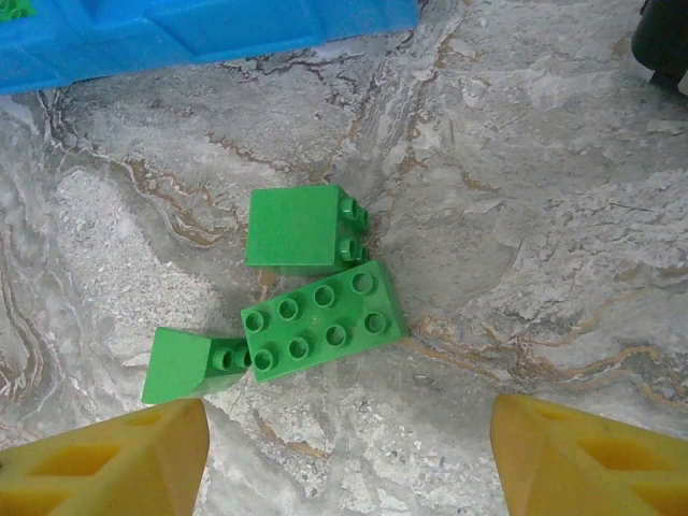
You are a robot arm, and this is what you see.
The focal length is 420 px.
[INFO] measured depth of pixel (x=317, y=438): 17.8 cm.
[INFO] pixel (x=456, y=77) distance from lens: 18.7 cm.
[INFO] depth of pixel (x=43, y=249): 25.1 cm.
